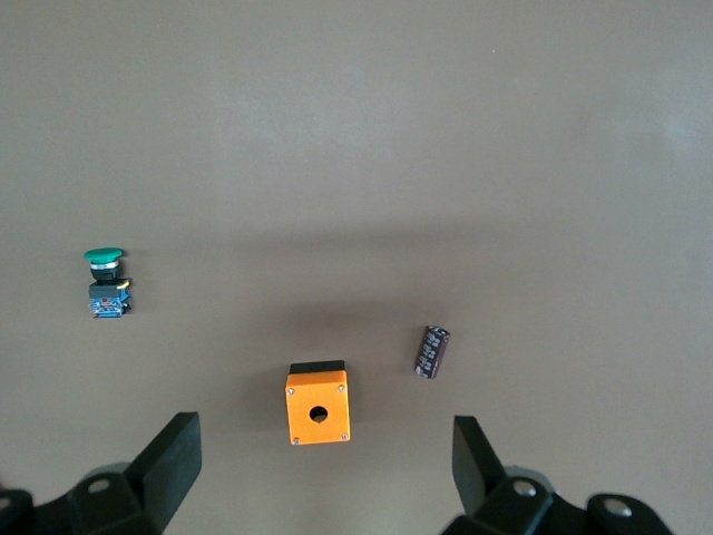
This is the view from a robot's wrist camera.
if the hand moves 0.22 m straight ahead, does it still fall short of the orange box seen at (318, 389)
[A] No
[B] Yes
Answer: [B]
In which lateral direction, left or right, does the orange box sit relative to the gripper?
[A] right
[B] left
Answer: [B]
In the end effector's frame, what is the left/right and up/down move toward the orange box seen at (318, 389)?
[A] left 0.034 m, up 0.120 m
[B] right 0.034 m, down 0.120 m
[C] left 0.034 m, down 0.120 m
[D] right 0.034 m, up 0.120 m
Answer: [C]
